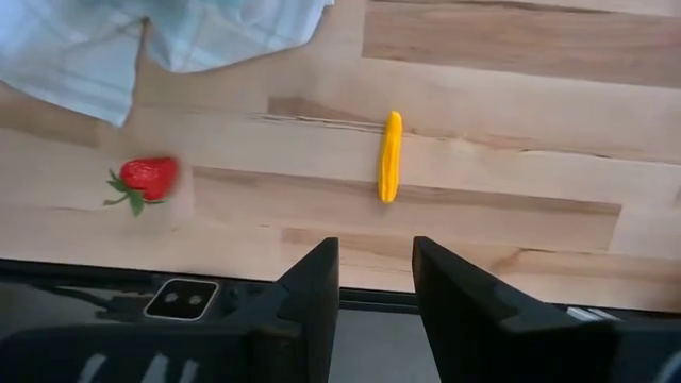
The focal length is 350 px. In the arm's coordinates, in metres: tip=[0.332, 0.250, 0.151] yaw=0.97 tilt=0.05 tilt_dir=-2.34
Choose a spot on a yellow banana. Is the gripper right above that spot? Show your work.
Yellow banana: at (388, 166)
Going straight down, the gripper lands at: (373, 144)
Offset right in the picture ≈ 0.011 m
Offset up in the picture ≈ -0.014 m
Picture right, in the arm's axes = (cos(yaw), sin(yaw)) = (cos(0.97), sin(0.97)) = (0.565, 0.825)
Picture up, in the arm's axes = (-sin(yaw), cos(yaw)) = (-0.825, 0.565)
Move = offset right × picture right + offset up × picture up = 0.011 × (0.565, 0.825) + (-0.014) × (-0.825, 0.565) = (0.018, 0.001) m
Target = tip + move = (0.332, 0.250) + (0.018, 0.001) = (0.350, 0.251) m
Length of the move = √(0.018² + 0.001²) = 0.018 m
Lined up (within 0.02 m)? 0.018 < 0.02, so yes
